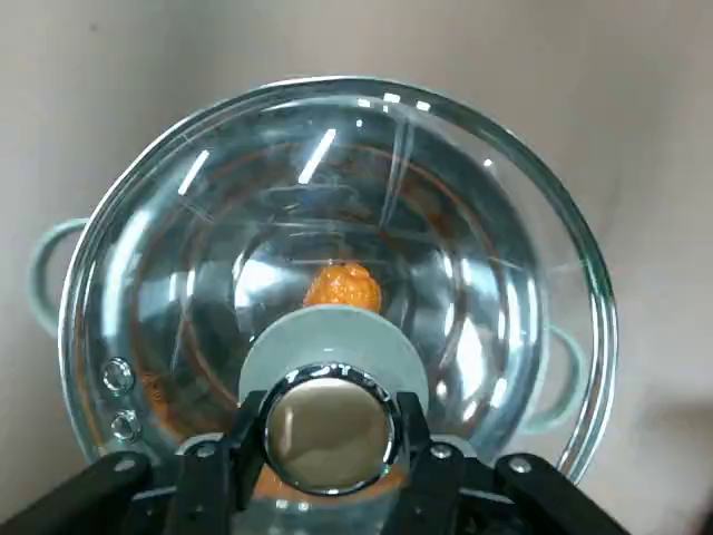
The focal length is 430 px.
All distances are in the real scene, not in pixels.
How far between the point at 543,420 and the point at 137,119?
34.9 centimetres

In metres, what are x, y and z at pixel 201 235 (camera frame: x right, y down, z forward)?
(-0.080, -0.019, 0.219)

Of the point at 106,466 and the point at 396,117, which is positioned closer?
the point at 106,466

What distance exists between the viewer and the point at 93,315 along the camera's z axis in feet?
0.640

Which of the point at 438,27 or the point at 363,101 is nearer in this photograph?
the point at 363,101

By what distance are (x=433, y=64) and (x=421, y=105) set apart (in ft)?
0.580

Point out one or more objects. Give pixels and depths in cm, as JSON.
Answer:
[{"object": "lid", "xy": [335, 212], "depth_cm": 23.9}]

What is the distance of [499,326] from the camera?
0.221m

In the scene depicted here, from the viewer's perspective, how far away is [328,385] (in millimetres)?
133

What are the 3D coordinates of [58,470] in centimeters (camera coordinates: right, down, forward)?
(-24.9, 16.4, 35.5)

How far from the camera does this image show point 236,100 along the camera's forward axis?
18.2cm

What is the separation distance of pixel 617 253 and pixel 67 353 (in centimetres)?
40.2

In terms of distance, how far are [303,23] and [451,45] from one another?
116 millimetres

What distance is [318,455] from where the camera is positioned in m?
0.133

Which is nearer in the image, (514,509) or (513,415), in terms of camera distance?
(514,509)

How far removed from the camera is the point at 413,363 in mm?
164

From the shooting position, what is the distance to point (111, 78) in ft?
1.046

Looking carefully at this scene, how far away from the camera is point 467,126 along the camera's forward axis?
191mm
